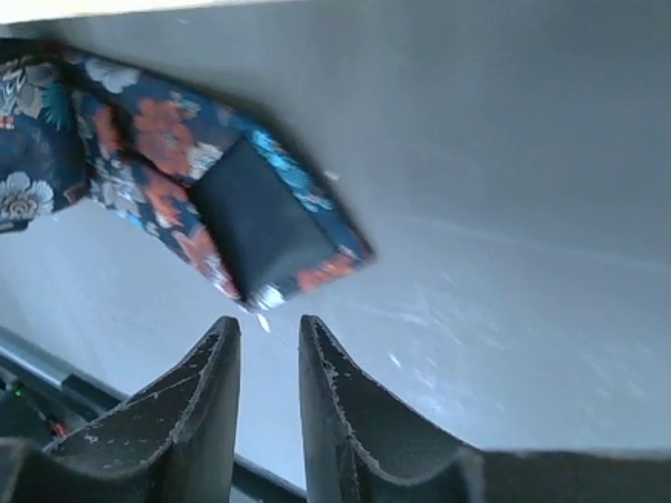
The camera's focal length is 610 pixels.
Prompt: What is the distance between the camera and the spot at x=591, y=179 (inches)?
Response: Roughly 5.5 in

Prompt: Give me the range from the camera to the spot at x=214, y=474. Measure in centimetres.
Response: Roughly 9.4 cm

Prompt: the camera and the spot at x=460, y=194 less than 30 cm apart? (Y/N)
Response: Y

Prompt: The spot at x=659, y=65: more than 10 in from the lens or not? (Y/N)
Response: N

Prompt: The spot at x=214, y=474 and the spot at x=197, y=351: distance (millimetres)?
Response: Roughly 27 mm

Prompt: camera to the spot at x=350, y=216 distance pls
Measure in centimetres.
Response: Roughly 18.7 cm

